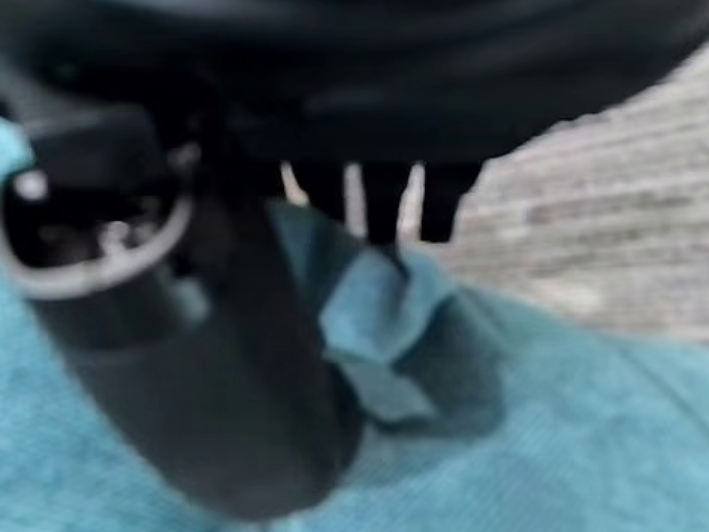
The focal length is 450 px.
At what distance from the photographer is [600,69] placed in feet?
0.17

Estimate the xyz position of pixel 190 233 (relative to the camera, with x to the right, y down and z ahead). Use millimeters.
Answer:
(-21, -4, 58)

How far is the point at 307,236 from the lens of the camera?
13.1 cm

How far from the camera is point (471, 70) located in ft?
0.16

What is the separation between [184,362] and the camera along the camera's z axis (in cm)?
6.3

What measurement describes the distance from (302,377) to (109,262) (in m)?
0.04

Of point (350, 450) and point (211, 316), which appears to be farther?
point (350, 450)

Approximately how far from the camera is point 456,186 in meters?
0.12

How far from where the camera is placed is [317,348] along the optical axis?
8.0cm

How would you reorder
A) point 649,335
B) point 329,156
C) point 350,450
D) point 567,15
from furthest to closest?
1. point 649,335
2. point 350,450
3. point 329,156
4. point 567,15

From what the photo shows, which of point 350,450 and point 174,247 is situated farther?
point 350,450

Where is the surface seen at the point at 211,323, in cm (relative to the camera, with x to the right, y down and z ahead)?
(-1.9, 0.8, 6.2)

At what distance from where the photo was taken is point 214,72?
52 millimetres

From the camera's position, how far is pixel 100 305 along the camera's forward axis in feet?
0.18

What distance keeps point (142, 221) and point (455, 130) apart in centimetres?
4.3

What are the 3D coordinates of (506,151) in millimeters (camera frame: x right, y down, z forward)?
(22, -17, 65)

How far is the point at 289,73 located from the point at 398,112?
0.045ft

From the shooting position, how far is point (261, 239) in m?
0.07

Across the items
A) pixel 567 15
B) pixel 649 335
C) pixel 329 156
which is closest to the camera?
pixel 567 15

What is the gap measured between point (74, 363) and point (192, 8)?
4.6 cm

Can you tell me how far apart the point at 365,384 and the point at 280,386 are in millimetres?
58

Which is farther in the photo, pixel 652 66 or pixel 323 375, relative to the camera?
pixel 323 375
